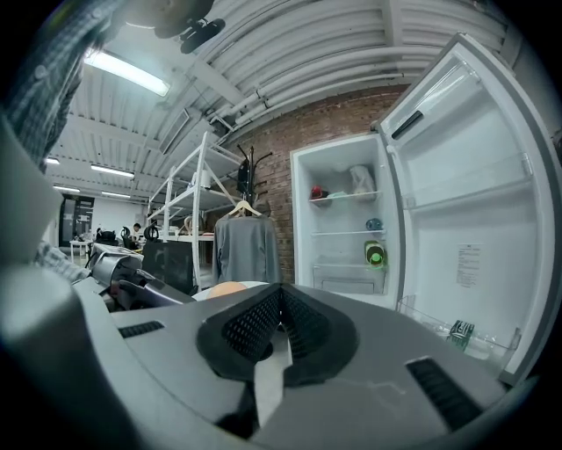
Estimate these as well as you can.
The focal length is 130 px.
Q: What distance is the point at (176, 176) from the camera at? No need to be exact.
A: It's 1.4 m away.
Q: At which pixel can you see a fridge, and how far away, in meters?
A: (342, 221), 0.9 m
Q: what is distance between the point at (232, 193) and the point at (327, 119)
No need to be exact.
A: It's about 1.4 m.
